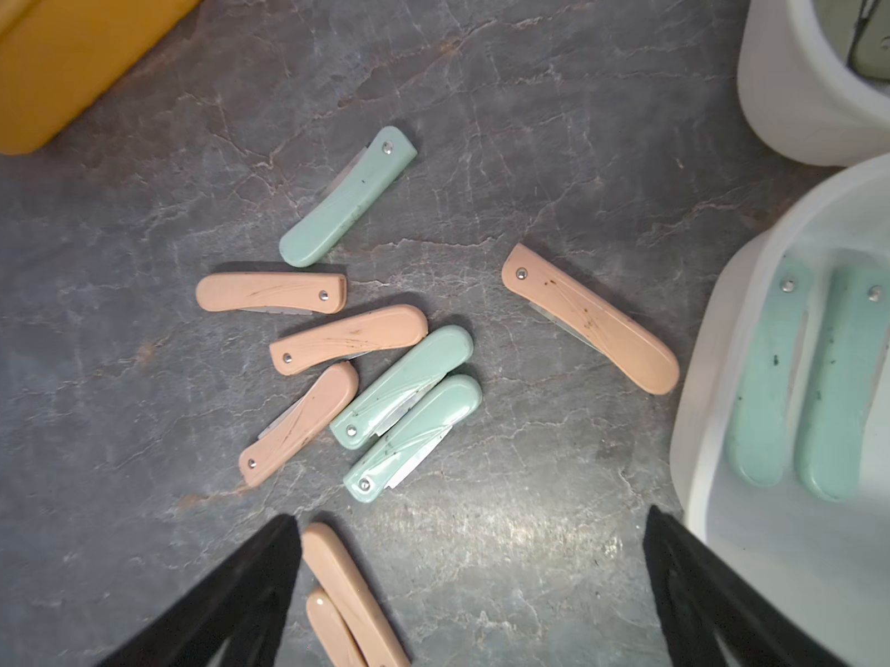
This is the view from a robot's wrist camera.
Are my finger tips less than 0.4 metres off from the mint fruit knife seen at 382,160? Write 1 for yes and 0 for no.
1
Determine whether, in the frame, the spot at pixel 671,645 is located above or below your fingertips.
below
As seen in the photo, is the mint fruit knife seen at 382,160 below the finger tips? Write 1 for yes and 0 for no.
0
